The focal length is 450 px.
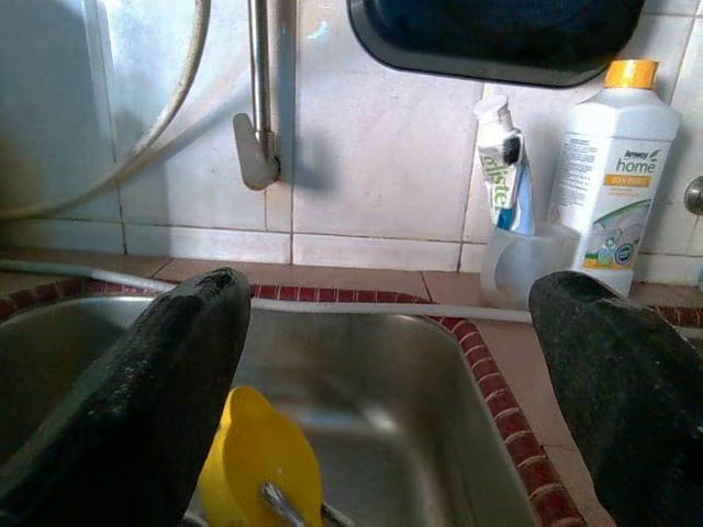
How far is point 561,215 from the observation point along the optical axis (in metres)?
0.431

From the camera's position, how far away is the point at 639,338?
69 millimetres

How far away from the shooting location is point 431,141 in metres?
0.458

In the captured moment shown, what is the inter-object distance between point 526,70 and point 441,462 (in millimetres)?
363

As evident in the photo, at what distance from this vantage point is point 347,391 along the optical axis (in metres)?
0.445

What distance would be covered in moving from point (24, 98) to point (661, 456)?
1.864 feet

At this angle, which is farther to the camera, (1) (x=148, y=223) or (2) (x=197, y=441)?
(1) (x=148, y=223)

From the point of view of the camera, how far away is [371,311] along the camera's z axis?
407 millimetres

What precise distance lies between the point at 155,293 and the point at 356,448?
245 mm

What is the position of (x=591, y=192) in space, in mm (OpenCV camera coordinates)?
(221, -61, 401)

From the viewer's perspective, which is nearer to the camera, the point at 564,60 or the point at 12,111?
the point at 564,60

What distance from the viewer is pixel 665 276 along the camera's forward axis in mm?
501

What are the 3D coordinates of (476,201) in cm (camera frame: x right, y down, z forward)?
(13.7, -6.3, 47.8)

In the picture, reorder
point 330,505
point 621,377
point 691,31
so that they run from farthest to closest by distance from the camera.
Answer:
point 691,31
point 330,505
point 621,377

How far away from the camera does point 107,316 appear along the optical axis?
418 mm

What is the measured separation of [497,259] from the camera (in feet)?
1.293

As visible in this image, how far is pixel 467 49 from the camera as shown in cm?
40.0

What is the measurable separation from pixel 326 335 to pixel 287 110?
23.0cm

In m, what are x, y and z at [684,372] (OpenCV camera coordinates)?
(0.048, 0.016, 0.063)

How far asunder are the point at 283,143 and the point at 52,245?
0.286 meters

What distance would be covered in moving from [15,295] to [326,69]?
354 millimetres

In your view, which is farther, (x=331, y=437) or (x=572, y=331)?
(x=331, y=437)

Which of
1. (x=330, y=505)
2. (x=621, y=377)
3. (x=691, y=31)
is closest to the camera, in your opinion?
(x=621, y=377)
